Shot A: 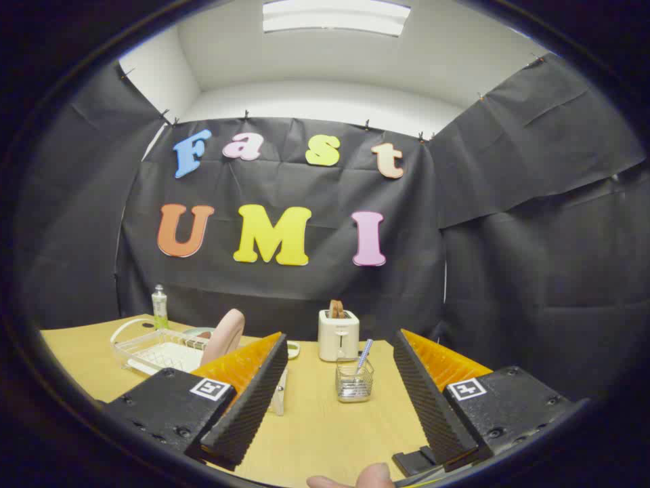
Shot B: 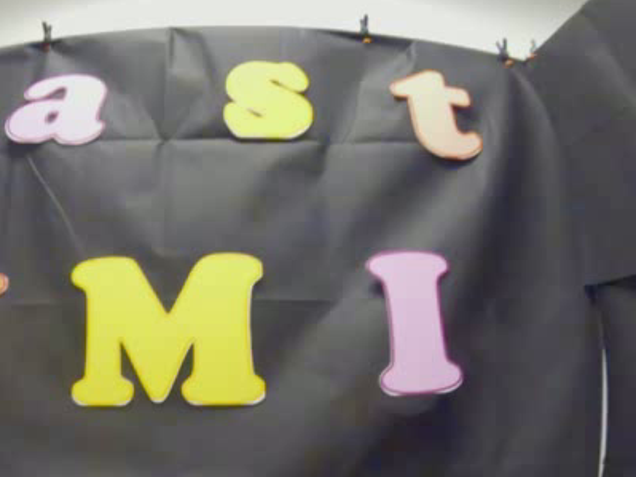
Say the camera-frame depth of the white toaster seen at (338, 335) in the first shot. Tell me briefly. Approximately 60.2 cm.
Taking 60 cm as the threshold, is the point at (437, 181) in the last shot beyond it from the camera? yes
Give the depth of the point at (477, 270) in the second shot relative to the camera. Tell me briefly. Depth: 104.4 cm.
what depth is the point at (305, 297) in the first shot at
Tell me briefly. Estimated at 96.2 cm.
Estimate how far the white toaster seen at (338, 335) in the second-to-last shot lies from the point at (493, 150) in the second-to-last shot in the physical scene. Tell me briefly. Looks like 107.6 cm.
